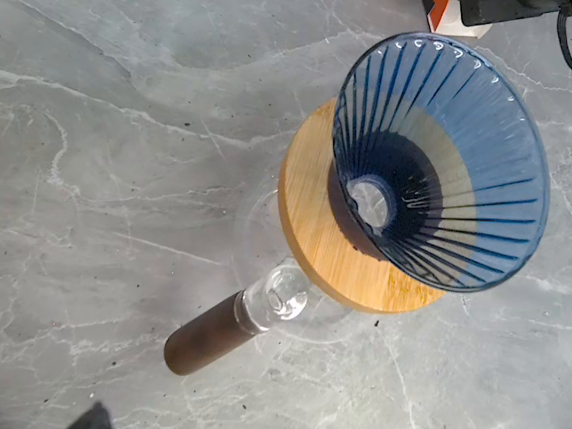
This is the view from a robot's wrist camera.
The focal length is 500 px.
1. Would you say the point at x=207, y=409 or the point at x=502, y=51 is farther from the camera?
The point at x=502, y=51
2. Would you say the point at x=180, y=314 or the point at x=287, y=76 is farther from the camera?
The point at x=287, y=76
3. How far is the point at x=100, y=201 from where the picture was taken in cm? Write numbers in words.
Thirty-two centimetres
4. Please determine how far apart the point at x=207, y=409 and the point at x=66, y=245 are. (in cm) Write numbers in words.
Twelve centimetres
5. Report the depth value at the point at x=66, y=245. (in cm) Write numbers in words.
Thirty-one centimetres
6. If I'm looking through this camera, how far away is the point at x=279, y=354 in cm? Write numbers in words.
Thirty-three centimetres
